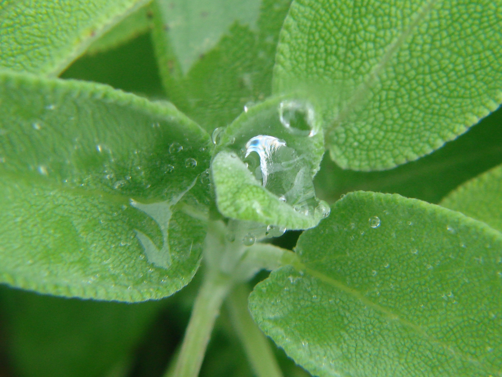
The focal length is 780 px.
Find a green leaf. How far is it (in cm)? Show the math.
Pixel: (270, 165)
Endpoints: (265, 223), (277, 98)
Span in the image = sqrt((277 - 265)^2 + (223 - 98)^2) = 126 px
Physical span: about 1.4 cm
Distance from the camera = focal length * physical span / span in the image = 780 * 1.4 / 126 = 8.7 cm
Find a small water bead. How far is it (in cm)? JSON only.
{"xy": [297, 117], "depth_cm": 8.5}
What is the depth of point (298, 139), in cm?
8.4
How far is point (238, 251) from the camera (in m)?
0.096
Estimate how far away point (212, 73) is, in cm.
10.9
